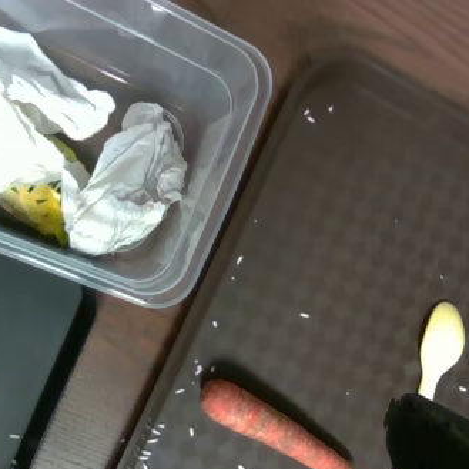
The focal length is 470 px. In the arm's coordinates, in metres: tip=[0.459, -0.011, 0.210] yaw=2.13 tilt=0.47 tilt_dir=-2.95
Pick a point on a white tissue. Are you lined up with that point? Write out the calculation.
White tissue: at (114, 208)
Going straight down, the gripper lands at: (107, 300)
Error right in the image ~ 0.001 m
Error up in the image ~ 0.056 m
Image right, in the arm's axes = (cos(yaw), sin(yaw)) = (cos(2.13), sin(2.13)) = (-0.531, 0.848)
Image up, in the arm's axes = (-sin(yaw), cos(yaw)) = (-0.848, -0.531)
Move = error right * image right + error up * image up = 0.001 * (-0.531, 0.848) + 0.056 * (-0.848, -0.531) = (-0.048, -0.029) m
Goal = tip + move = (0.459, -0.011) + (-0.048, -0.029) = (0.411, -0.040) m
Length of the move = sqrt((-0.048)**2 + (-0.029)**2) = 0.056 m
Lined up (within 0.02 m)? 0.056 >= 0.02, so no
